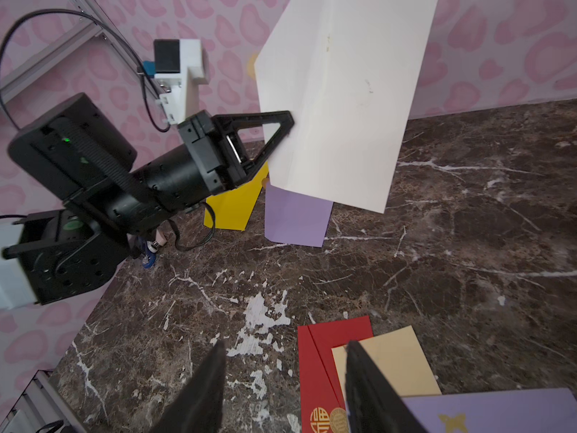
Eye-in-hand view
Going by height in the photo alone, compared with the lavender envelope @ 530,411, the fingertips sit higher.
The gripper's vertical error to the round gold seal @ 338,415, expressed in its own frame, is 252 mm down.
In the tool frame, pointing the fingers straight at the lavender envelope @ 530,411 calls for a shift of 244 mm right and 180 mm down.
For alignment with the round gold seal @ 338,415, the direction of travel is right.
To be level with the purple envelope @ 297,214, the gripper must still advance 393 mm.
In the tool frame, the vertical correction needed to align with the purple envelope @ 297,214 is 132 mm down.
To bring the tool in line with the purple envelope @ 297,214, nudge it right.
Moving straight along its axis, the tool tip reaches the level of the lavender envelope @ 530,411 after 74 mm.
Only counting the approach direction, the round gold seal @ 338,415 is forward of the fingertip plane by 104 mm.
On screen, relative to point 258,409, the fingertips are higher.
